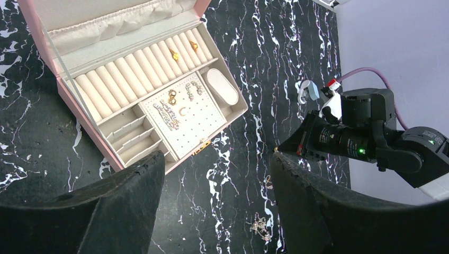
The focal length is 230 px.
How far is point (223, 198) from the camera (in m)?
0.461
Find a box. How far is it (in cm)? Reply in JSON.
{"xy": [91, 34], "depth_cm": 24.8}
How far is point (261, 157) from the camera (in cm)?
52.9
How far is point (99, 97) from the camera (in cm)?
28.6
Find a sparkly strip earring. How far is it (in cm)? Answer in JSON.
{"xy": [167, 108], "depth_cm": 32.8}
